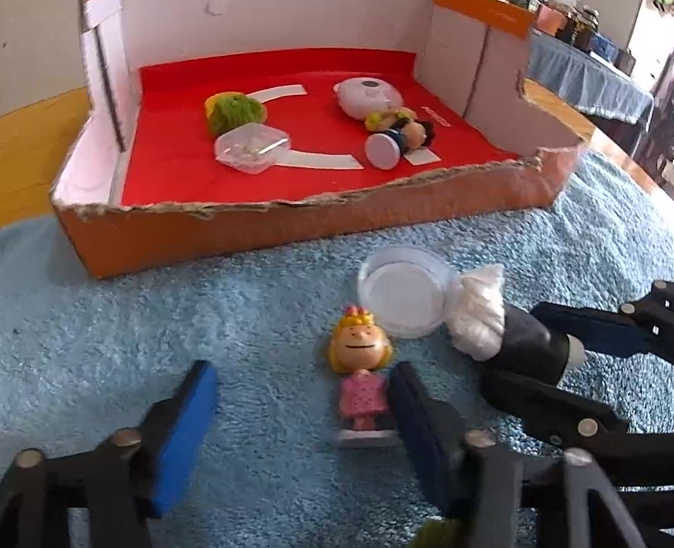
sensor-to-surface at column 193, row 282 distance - 0.14 metres
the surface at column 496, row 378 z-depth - 0.12 metres
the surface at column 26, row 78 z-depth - 0.71 metres
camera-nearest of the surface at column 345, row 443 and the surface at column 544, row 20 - the surface at column 345, row 443
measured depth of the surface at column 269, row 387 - 0.12 metres
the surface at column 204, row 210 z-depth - 0.11 metres
